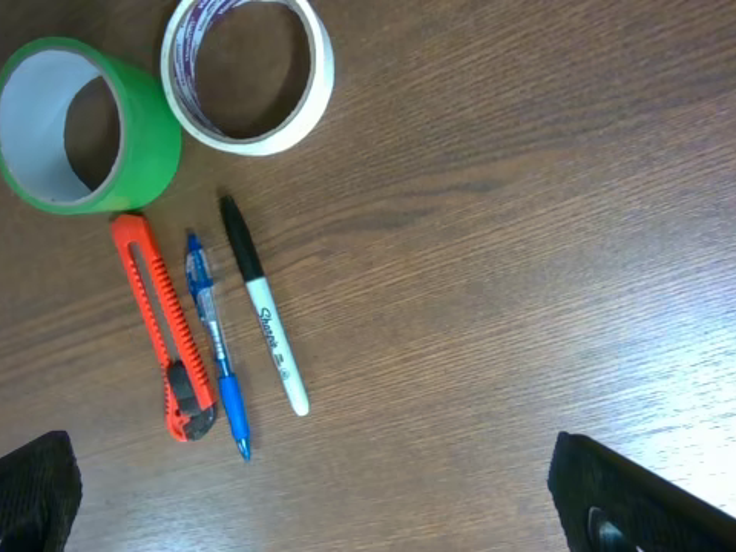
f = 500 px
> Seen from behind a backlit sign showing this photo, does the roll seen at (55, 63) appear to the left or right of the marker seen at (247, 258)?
right
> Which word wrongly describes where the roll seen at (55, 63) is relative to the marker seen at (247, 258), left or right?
right
